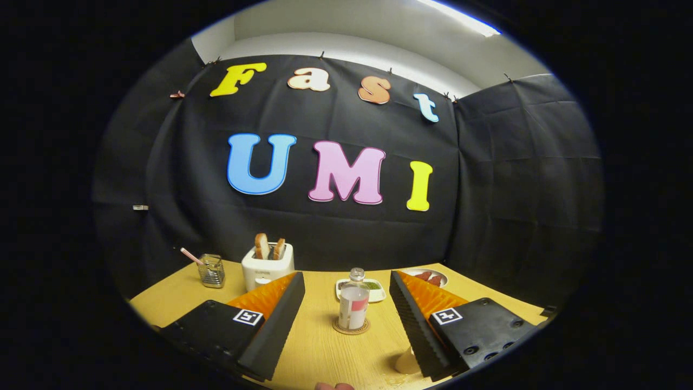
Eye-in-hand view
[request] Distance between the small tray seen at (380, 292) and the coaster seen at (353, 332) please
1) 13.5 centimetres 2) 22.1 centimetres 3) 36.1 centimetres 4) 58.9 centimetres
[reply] 2) 22.1 centimetres
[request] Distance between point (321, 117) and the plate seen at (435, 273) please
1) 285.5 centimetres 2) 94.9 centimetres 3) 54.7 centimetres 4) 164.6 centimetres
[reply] 2) 94.9 centimetres
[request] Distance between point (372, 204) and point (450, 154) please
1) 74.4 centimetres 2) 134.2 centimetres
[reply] 1) 74.4 centimetres
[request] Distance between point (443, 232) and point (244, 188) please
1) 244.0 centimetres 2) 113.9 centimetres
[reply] 2) 113.9 centimetres
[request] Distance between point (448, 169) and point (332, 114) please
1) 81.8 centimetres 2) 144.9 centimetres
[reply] 1) 81.8 centimetres
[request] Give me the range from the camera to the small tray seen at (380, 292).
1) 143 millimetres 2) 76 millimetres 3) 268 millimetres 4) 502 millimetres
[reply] 4) 502 millimetres
